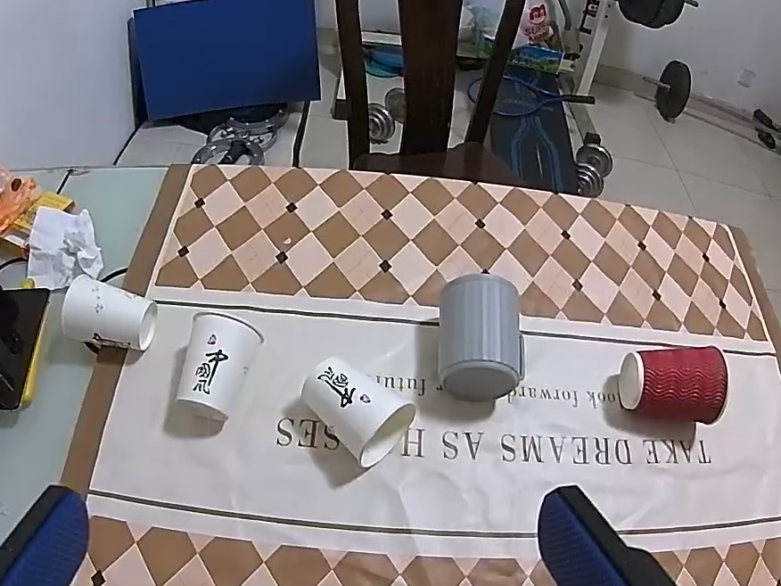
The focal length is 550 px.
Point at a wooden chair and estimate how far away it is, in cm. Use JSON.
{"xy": [431, 45], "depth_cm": 103.1}
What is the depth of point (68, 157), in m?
0.974
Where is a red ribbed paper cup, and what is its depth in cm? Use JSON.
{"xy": [675, 382], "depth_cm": 46.5}
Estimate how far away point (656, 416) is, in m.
0.497
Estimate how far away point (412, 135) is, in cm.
118.9
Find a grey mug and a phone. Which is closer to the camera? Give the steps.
Grey mug: pixel (478, 349), depth ≈ 48.3 cm
Phone: pixel (6, 349), depth ≈ 55.1 cm
Comparison: 48.3 < 55.1
Closer to the camera: grey mug
